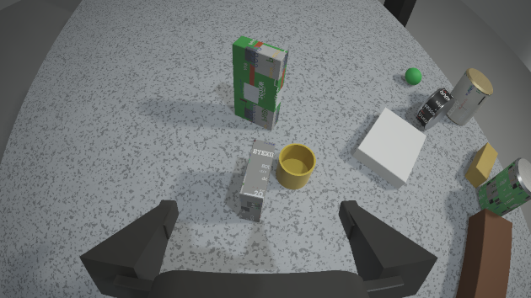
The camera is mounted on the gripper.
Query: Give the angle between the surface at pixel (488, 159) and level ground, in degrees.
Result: 0
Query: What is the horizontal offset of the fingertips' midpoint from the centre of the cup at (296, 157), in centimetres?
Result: 14
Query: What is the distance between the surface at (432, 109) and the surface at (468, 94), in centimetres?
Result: 11
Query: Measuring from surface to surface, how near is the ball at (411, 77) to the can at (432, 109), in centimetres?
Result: 6
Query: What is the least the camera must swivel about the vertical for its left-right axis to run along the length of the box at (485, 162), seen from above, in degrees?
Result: 38
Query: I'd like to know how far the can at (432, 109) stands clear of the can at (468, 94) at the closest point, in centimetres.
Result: 3
